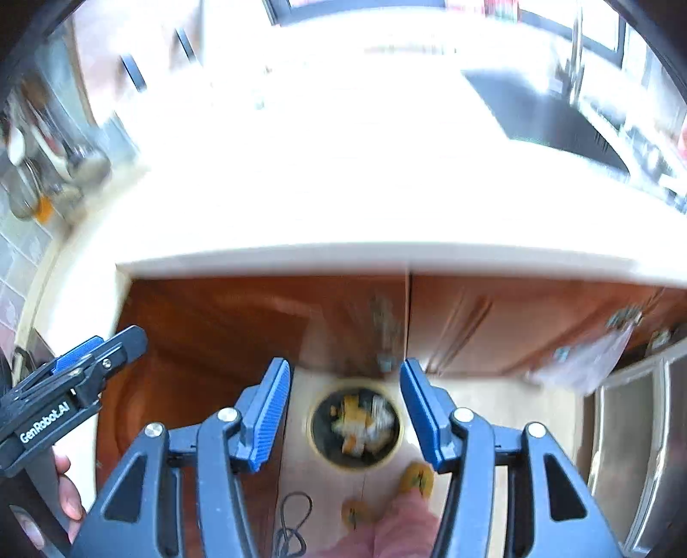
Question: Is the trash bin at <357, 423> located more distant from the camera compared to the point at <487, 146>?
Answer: yep

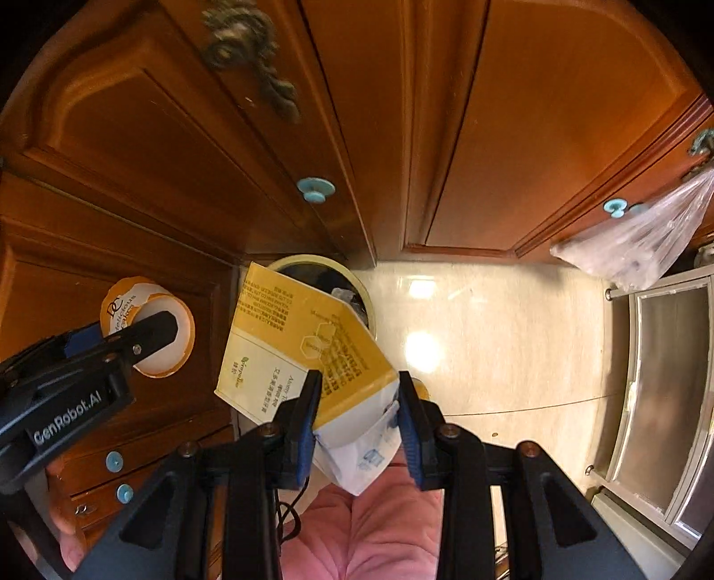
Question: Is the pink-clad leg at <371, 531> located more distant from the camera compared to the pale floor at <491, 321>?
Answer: nope

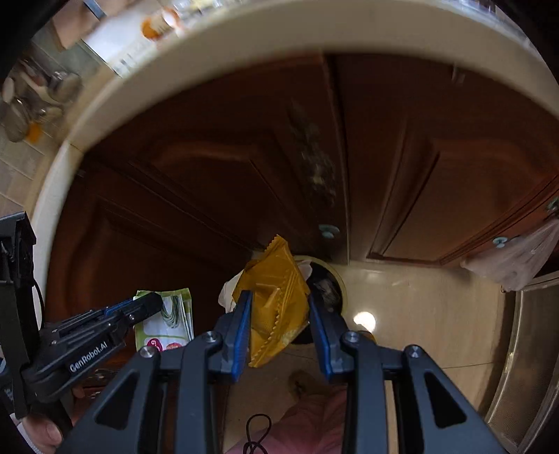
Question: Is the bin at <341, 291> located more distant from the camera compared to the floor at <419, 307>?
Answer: nope

